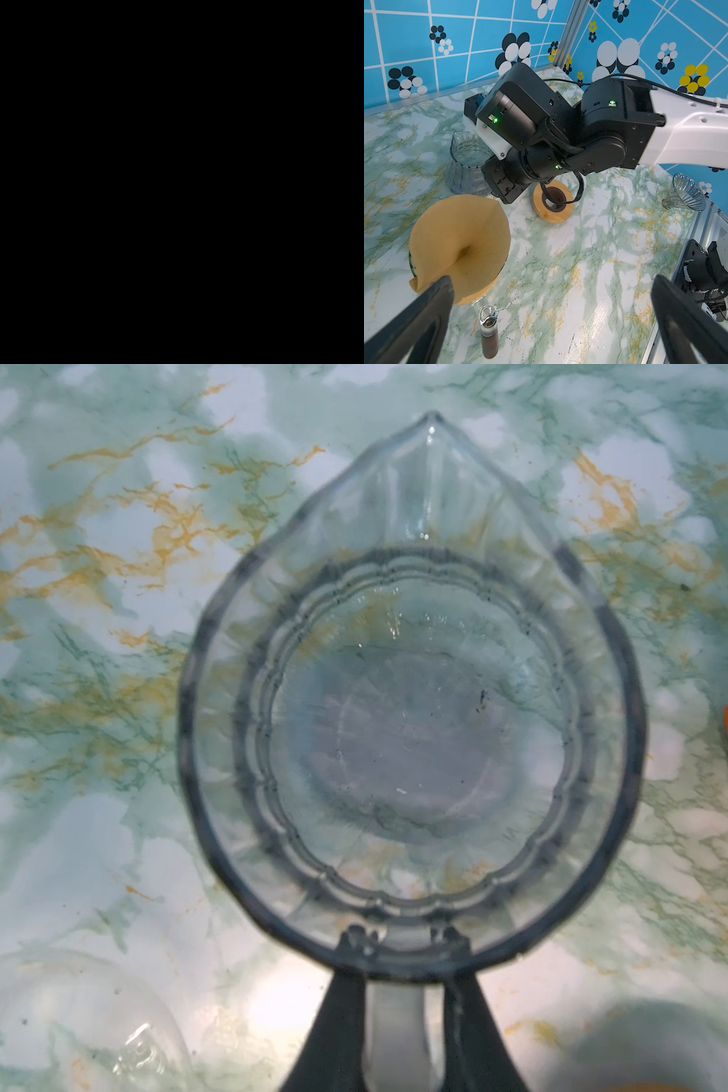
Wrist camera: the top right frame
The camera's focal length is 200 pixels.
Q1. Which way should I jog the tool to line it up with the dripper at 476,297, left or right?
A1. left

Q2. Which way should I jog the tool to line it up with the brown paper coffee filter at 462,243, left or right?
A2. left

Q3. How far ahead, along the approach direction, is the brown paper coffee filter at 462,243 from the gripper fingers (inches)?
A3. 5

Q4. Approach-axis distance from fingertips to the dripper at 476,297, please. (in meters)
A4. 0.06

